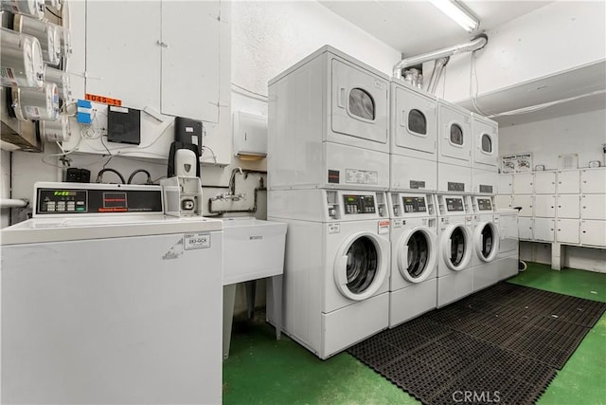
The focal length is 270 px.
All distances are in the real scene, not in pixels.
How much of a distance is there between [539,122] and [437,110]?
12.5 ft

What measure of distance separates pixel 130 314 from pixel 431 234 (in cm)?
249

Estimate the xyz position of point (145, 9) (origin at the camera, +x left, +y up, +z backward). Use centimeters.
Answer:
(113, 138, -194)

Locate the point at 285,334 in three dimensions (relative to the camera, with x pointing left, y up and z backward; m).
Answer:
(0.15, -1.11, -2.29)

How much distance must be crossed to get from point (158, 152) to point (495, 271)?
4.19 metres

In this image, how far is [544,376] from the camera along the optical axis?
1.77 m

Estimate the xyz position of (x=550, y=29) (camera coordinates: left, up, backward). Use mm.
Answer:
(-2874, 2000, -3148)

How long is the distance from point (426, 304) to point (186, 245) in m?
2.43

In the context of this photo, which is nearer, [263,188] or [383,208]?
[383,208]

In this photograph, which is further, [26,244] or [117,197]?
[117,197]

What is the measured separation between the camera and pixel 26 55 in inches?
27.8

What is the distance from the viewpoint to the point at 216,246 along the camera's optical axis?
1235 mm

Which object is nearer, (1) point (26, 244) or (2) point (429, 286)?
(1) point (26, 244)

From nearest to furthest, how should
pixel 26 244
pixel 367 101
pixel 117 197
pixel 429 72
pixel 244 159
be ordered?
pixel 26 244, pixel 117 197, pixel 367 101, pixel 244 159, pixel 429 72

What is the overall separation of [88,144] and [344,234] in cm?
182

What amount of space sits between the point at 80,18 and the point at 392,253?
2791 millimetres

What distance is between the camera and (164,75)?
2.03 meters

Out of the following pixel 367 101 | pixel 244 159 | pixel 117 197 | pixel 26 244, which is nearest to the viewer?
pixel 26 244

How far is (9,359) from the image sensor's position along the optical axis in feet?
2.86

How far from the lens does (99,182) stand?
1889mm

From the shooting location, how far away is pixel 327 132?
6.24 feet

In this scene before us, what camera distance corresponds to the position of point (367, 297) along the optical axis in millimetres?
2086

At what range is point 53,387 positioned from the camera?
93 centimetres
